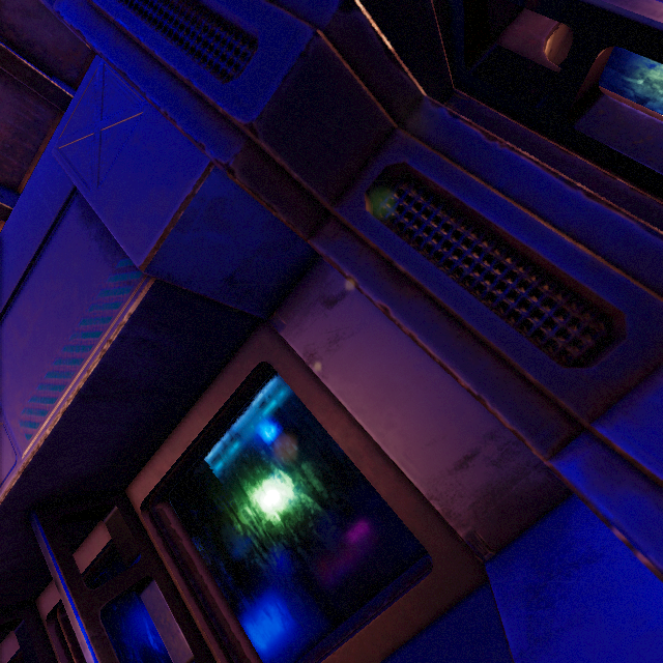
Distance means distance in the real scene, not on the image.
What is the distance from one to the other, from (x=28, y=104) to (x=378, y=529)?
2764 millimetres

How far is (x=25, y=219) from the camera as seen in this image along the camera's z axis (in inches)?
61.2

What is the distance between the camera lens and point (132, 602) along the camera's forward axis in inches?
82.3

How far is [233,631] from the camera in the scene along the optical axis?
5.64 ft

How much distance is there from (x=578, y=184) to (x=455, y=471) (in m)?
0.93

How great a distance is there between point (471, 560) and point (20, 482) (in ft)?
6.34

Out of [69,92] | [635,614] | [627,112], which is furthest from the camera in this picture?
[69,92]

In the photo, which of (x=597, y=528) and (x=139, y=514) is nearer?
(x=597, y=528)

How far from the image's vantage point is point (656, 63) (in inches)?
55.7

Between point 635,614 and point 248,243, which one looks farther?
point 248,243

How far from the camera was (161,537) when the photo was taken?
1.85m

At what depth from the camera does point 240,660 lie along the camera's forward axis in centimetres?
165

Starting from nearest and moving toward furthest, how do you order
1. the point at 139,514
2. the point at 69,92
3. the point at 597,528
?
the point at 597,528 < the point at 69,92 < the point at 139,514

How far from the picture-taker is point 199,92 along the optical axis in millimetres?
747

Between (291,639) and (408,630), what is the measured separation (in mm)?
731

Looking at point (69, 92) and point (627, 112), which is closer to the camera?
point (627, 112)

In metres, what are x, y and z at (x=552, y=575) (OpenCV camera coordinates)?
(0.59, 0.65, 0.88)

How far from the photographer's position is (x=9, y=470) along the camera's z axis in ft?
4.85

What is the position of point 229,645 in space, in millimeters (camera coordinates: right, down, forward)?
(-515, 1588, 1674)

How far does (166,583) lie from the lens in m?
1.72

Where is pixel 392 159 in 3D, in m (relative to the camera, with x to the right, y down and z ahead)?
(0.13, -0.37, 0.71)

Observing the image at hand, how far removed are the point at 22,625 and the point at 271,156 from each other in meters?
3.22

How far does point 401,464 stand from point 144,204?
1.25 m
